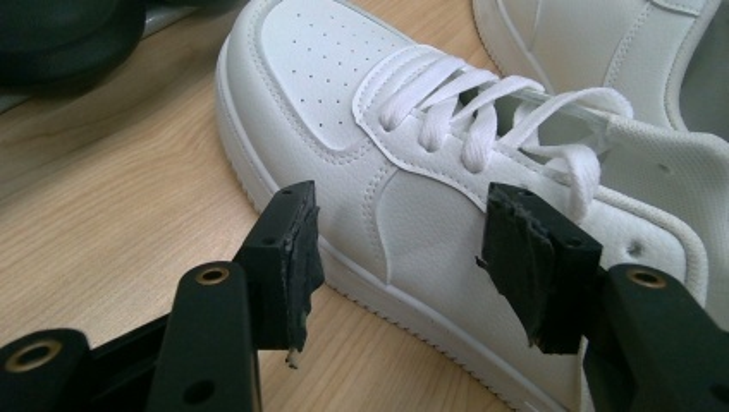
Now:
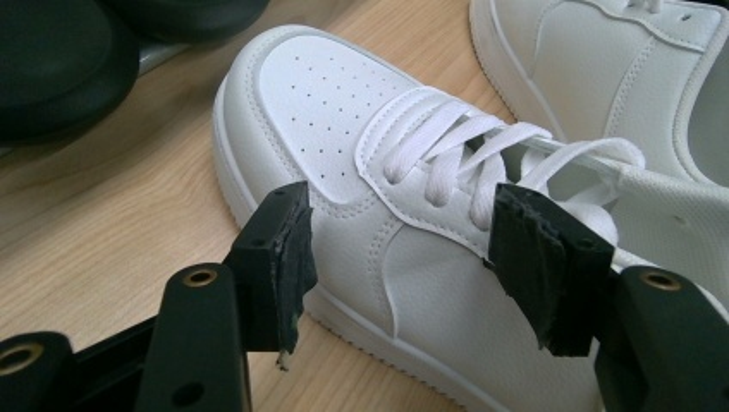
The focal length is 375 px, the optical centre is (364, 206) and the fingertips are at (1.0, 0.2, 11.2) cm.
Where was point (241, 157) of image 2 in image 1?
[242, 108]
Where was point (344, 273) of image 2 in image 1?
[339, 219]
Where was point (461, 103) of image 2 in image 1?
[456, 59]
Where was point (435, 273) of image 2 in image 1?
[428, 217]
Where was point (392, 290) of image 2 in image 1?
[386, 234]
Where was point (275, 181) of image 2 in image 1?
[275, 129]
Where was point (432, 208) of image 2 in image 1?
[425, 153]
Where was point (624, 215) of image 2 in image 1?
[613, 163]
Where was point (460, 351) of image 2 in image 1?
[453, 300]
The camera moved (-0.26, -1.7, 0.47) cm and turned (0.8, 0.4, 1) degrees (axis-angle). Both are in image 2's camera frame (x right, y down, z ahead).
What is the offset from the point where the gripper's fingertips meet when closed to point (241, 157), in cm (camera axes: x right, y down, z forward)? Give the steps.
Match in image 1: (242, 108)
Lens distortion: small
Corrected for the turn = (242, 108) rotated by (-0.8, -0.4, -1) degrees = (238, 116)
Disparity in y = 116 - 157 = -41 px
Pixels from centre = 116 - 206 = -90 px
Depth = (focal length × move down - pixels from centre × move ahead) / disparity = (375 × (-1.7) - (-90) × 0.47) / (-41) = (-637.5 - (-42.3)) / (-41) = -595.2 / (-41) = 14.5 cm
Right of the camera = (x - centre x) × depth / focal length = (241 - 364) × 14.5 / 375 = -4.8 cm
Down from the camera = (y - centre y) × depth / focal length = (157 - 206) × 14.5 / 375 = -1.9 cm
Offset = (right, down, depth) - fingertips = (-4.8, -1.9, 14.5) - (1.0, 0.2, 11.2) = (-5.8, -2.1, 3.3) cm
Between the fingers? no
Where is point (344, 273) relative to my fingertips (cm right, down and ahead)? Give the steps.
Match in image 1: (339, 219)
Lens distortion: small
Corrected for the turn = (339, 219) rotated by (-0.8, -0.4, -1) degrees = (337, 225)
Disparity in y = 225 - 273 = -48 px
Pixels from centre = 225 - 206 = 19 px
Depth = (focal length × move down - pixels from centre × move ahead) / disparity = (375 × (-1.7) - 19 × 0.47) / (-48) = (-637.5 - 8.93) / (-48) = -646.43 / (-48) = 13.5 cm
Right of the camera = (x - centre x) × depth / focal length = (344 - 364) × 13.5 / 375 = -0.7 cm
Down from the camera = (y - centre y) × depth / focal length = (273 - 206) × 13.5 / 375 = 2.4 cm
Offset = (right, down, depth) - fingertips = (-0.7, 2.4, 13.5) - (1.0, 0.2, 11.2) = (-1.7, 2.2, 2.3) cm
Between the fingers? no
